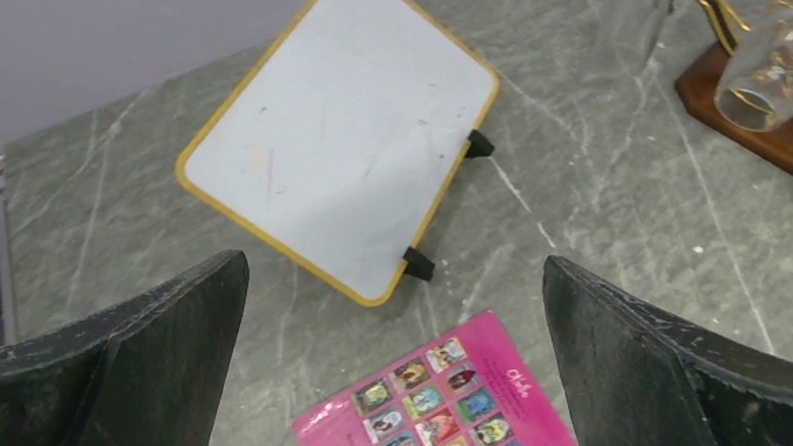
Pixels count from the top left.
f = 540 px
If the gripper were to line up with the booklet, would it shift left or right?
Right.
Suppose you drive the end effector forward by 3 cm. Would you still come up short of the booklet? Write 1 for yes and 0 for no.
1
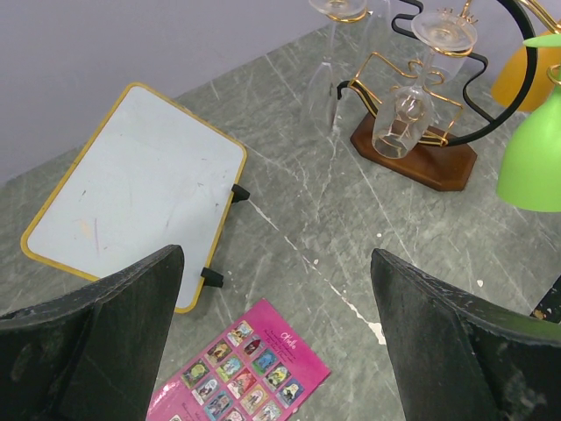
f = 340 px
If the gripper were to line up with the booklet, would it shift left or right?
Left.
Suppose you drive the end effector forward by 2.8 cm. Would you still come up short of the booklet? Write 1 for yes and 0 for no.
1
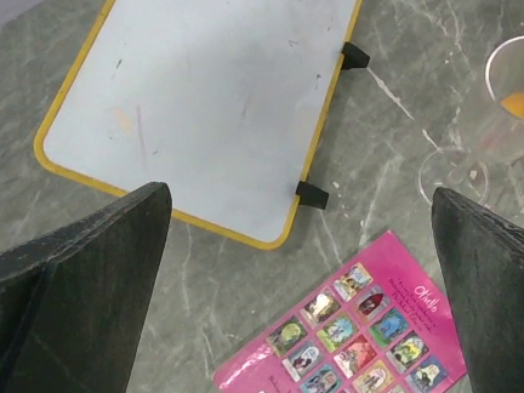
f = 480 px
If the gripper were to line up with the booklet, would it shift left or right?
Right.
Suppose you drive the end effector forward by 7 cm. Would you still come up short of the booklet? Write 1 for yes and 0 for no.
0
